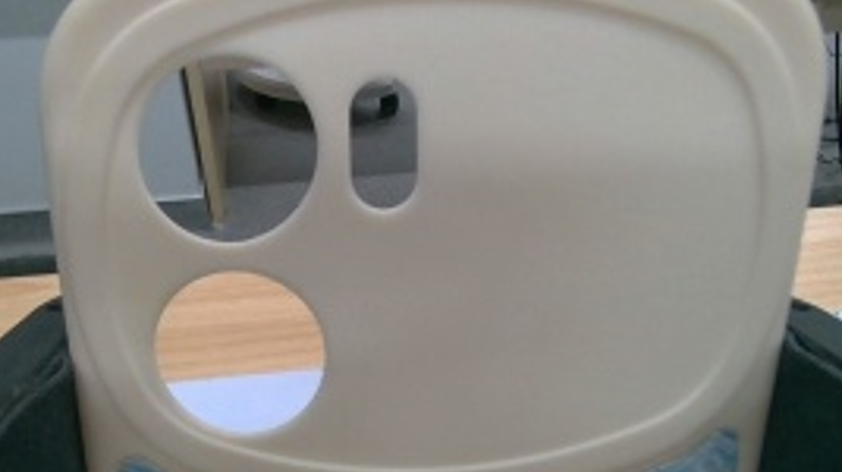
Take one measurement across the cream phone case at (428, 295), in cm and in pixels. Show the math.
Actual size ~ 7.6 cm
Edges: (64, 295), (787, 295)
Apparent size = 787 - 64 = 723 px
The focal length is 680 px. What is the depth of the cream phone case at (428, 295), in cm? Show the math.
Depth = focal length * actual size / apparent size = 680 * 7.6 / 723 = 7.1 cm
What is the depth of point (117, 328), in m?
0.071
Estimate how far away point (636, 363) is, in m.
0.072
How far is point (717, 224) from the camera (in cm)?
6.8
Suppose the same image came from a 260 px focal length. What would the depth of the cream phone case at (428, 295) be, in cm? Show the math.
Depth = focal length * actual size / apparent size = 260 * 7.6 / 723 = 2.7 cm
